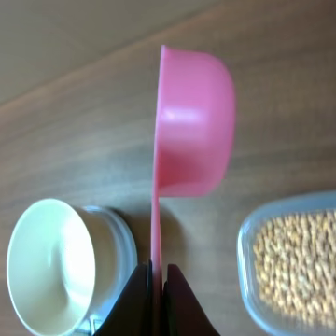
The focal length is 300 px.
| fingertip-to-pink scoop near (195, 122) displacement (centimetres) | right: 1, up: 4, forward: 4 |
